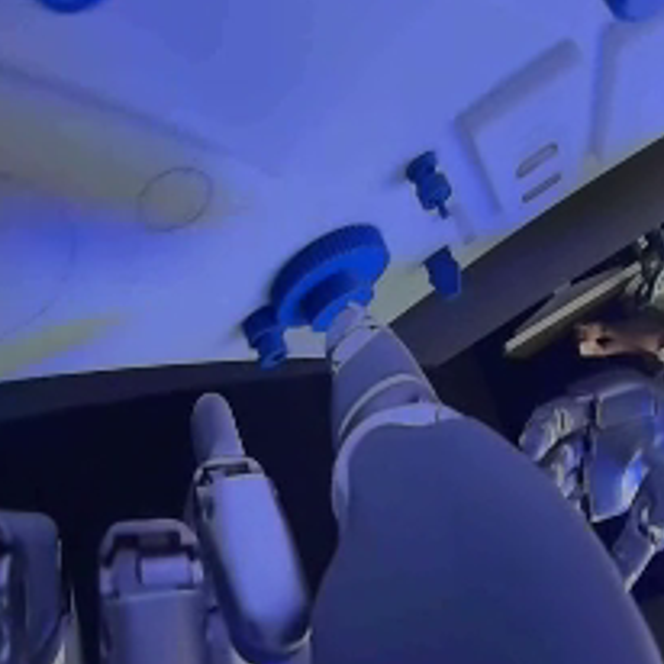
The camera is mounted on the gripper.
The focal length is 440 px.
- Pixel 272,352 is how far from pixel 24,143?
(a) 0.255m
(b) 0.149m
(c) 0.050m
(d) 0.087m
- b
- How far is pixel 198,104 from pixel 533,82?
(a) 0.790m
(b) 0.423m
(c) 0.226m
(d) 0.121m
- d
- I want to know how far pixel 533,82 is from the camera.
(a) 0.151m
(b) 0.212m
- a
